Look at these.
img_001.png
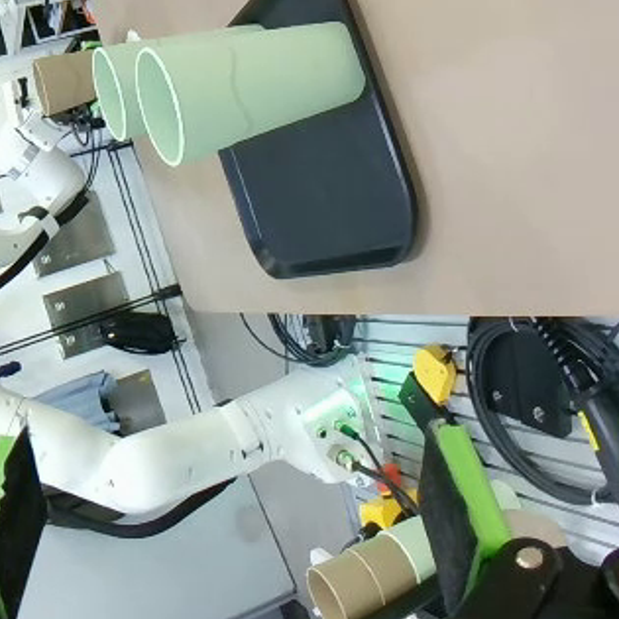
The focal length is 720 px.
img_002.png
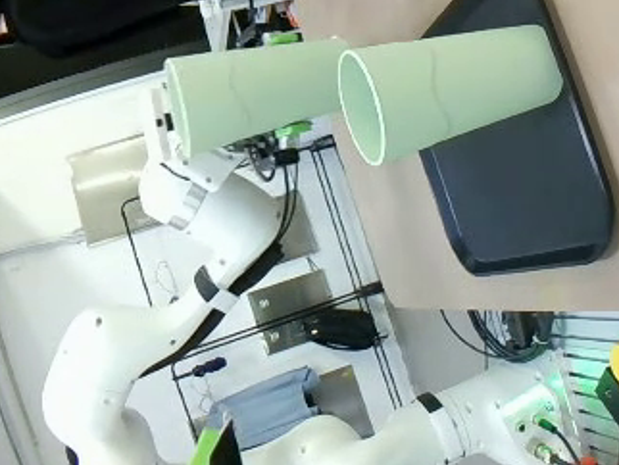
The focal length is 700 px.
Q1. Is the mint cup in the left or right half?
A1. right

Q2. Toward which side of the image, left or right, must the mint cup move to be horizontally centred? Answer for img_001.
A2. right

